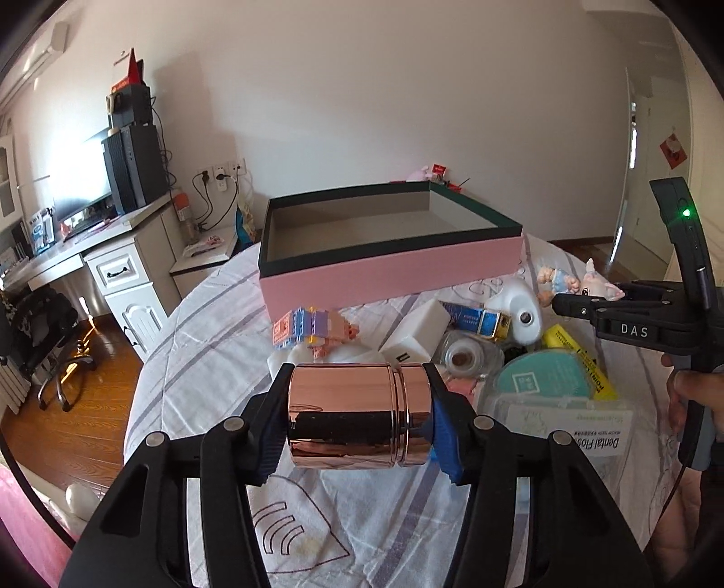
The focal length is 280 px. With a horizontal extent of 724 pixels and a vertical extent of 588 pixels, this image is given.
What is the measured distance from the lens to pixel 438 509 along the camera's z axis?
108 mm

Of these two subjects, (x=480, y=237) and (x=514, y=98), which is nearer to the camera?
(x=480, y=237)

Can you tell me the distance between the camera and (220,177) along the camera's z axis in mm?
1168

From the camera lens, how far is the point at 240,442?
68mm

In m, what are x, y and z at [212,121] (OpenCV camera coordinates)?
(-0.685, -0.844, 1.015)

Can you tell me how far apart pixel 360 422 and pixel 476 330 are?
0.13 m

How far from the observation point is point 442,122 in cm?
126.0

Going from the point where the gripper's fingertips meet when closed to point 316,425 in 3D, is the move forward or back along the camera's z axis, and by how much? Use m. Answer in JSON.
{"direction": "back", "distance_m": 0.043}

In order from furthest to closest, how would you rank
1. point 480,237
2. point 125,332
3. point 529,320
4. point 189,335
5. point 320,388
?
point 125,332 > point 480,237 > point 189,335 > point 529,320 > point 320,388

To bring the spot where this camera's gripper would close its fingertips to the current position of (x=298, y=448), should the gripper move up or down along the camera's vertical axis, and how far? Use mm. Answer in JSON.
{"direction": "down", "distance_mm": 19}

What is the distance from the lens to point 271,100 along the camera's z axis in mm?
1035

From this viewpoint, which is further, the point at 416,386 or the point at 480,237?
the point at 480,237

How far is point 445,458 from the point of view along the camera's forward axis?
7.2cm

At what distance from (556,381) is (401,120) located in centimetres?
146.1

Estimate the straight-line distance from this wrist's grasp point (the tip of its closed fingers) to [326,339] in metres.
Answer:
0.05

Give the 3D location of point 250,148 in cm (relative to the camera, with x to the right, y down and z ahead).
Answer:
(-51.0, -72.3, 114.2)

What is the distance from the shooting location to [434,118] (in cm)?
124.2

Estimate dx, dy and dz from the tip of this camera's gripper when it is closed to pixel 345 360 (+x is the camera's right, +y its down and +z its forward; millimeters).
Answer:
(-6, 1, 24)

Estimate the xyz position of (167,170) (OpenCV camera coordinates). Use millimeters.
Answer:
(-956, -644, 1070)

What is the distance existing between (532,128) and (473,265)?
187.5cm

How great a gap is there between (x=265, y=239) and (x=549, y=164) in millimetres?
2164

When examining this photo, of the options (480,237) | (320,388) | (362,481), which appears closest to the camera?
(320,388)

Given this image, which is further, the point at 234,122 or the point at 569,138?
the point at 569,138

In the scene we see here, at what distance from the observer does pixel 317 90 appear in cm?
106.0

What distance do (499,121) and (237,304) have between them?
1.81 meters

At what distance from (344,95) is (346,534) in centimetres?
148.9

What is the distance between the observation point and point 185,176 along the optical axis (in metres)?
1.12
